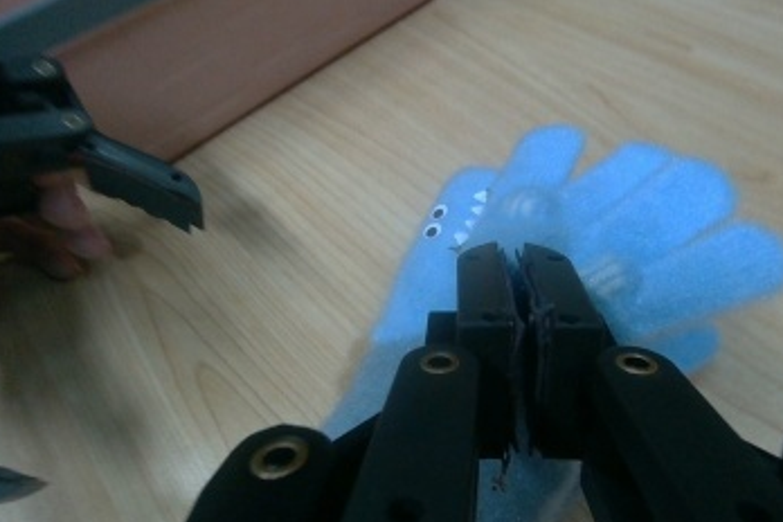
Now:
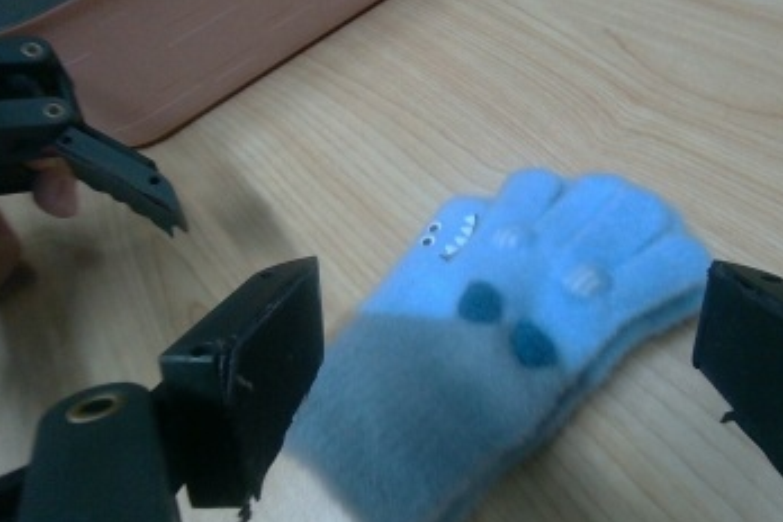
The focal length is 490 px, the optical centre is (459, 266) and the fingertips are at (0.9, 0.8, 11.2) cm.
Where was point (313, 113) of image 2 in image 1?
[305, 158]
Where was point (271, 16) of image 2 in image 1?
[258, 56]
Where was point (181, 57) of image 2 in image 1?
[166, 98]
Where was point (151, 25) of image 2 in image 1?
[139, 67]
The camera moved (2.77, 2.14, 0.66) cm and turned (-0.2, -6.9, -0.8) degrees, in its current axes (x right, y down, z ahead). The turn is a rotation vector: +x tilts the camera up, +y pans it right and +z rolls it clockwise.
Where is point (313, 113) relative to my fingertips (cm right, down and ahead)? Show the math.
Same point in image 1: (305, 158)
Lens distortion: small
Without the rotation = (305, 158) rotated by (0.2, 6.9, 0.8) degrees = (369, 158)
Disparity in x = 369 − 313 = 56 px
Pixels from centre = 369 − 459 = -90 px
Depth = (focal length × move right − pixels from centre × move ahead) ÷ disparity = (490 × 2.77 − (-90) × 0.66) ÷ 56 = (1357.3 − (-59.4)) ÷ 56 = 1416.7 ÷ 56 = 25.3 cm
Right of the camera = (x − centre x) × depth ÷ focal length = (313 − 459) × 25.3 ÷ 490 = -7.5 cm
Down from the camera = (y − centre y) × depth ÷ focal length = (113 − 266) × 25.3 ÷ 490 = -7.9 cm
Offset = (right, down, depth) − fingertips = (-7.5, -7.9, 25.3) − (0.9, 0.8, 11.2) = (-8.4, -8.7, 14.1) cm
Would closing now pinch that exact spot? no
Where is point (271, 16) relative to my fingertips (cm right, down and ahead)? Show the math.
Same point in image 1: (258, 56)
Lens distortion: small
Without the rotation = (258, 56) rotated by (0.2, 6.9, 0.8) degrees = (327, 60)
Disparity in x = 327 − 271 = 56 px
Pixels from centre = 327 − 459 = -132 px
Depth = (focal length × move right − pixels from centre × move ahead) ÷ disparity = (490 × 2.77 − (-132) × 0.66) ÷ 56 = (1357.3 − (-87.12)) ÷ 56 = 1444.42 ÷ 56 = 25.8 cm
Right of the camera = (x − centre x) × depth ÷ focal length = (271 − 459) × 25.8 ÷ 490 = -9.9 cm
Down from the camera = (y − centre y) × depth ÷ focal length = (16 − 266) × 25.8 ÷ 490 = -13.2 cm
Offset = (right, down, depth) − fingertips = (-9.9, -13.2, 25.8) − (0.9, 0.8, 11.2) = (-10.8, -14.0, 14.6) cm
Would closing now pinch that exact spot? no
